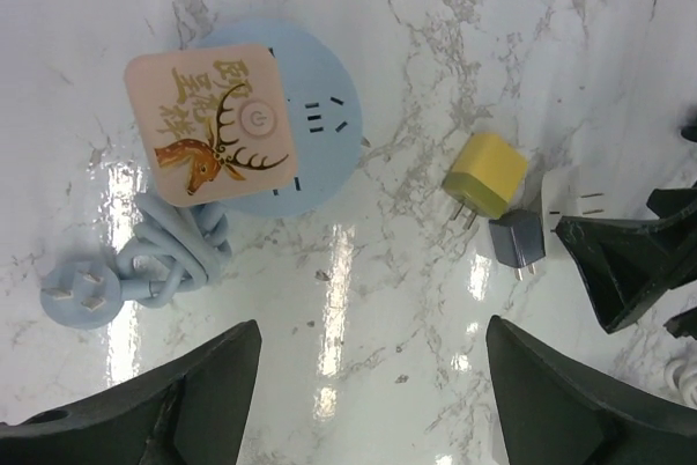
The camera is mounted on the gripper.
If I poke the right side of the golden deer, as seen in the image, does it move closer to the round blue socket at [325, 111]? no
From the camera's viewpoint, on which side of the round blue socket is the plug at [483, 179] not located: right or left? left
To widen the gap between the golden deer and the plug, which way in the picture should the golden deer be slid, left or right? left
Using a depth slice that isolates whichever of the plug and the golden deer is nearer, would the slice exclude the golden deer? no
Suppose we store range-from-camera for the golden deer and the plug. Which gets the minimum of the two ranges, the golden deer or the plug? the golden deer
